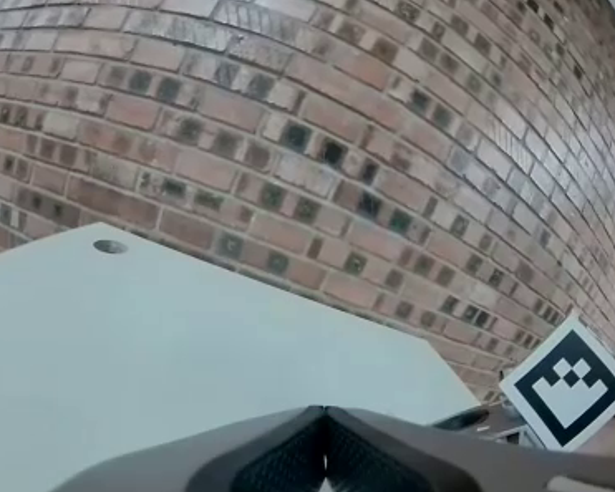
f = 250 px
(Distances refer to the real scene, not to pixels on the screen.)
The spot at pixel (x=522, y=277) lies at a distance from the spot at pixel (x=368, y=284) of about 491 mm.
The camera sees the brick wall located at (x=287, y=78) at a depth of 437 mm.
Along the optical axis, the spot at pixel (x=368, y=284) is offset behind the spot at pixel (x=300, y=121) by 81 mm.
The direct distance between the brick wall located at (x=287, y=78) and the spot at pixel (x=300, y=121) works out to 88 mm.
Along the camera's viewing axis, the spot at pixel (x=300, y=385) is 260 mm out.
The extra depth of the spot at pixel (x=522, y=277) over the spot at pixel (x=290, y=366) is 292 mm.
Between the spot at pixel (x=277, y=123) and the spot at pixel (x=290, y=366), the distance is 418 mm.
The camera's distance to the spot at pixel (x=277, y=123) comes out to 454 mm.
